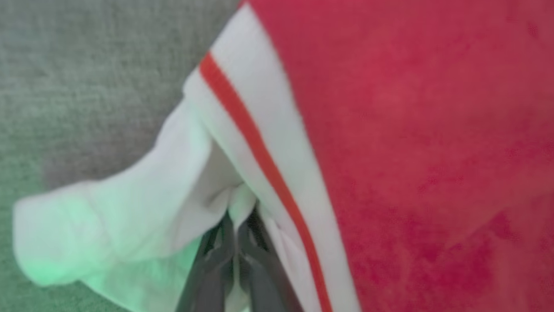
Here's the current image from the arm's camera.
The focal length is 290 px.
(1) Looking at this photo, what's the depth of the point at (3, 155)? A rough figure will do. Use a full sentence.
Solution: Relative to the camera, the point at (3, 155) sits at a depth of 5 centimeters.
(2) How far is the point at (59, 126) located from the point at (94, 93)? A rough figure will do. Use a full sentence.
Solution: The real-world distance between the point at (59, 126) and the point at (94, 93) is approximately 1 centimeter.
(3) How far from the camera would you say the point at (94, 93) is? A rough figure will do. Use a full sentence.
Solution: Seen from the camera, the point at (94, 93) lies at a depth of 6 centimeters.
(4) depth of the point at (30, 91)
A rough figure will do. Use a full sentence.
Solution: The camera's distance to the point at (30, 91) comes out to 5 centimeters.
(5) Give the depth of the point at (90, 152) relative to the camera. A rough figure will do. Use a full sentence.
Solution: The point at (90, 152) appears at a camera distance of 6 centimeters.
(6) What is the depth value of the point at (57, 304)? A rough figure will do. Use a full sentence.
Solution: The point at (57, 304) appears at a camera distance of 7 centimeters.
